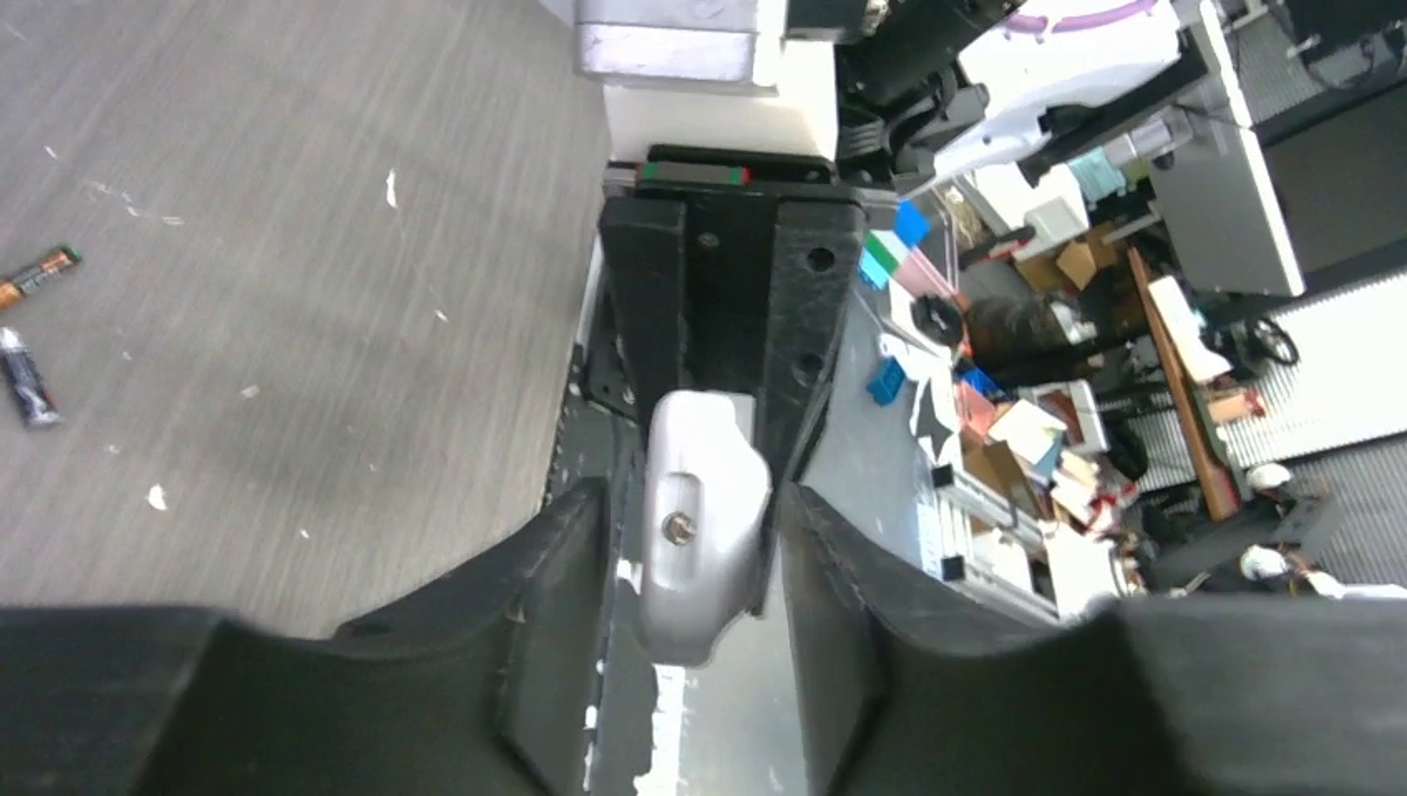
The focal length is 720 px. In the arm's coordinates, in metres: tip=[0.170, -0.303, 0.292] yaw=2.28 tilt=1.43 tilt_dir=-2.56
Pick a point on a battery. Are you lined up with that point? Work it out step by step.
Battery: at (22, 373)
Where the gripper would land if lowered straight down: (688, 488)
Error right in the picture ≈ -0.133 m
Error up in the picture ≈ 0.097 m
Picture right, in the arm's axes = (cos(yaw), sin(yaw)) = (cos(2.28), sin(2.28)) = (-0.651, 0.759)
Picture up, in the arm's axes = (-sin(yaw), cos(yaw)) = (-0.759, -0.651)
Move = error right * picture right + error up * picture up = -0.133 * (-0.651, 0.759) + 0.097 * (-0.759, -0.651) = (0.013, -0.164) m
Target = tip + move = (0.170, -0.303) + (0.013, -0.164) = (0.183, -0.467) m
Distance to move = sqrt(0.013^2 + (-0.164)^2) = 0.165 m
Lined up (within 0.02 m)? 0.165 >= 0.02, so no
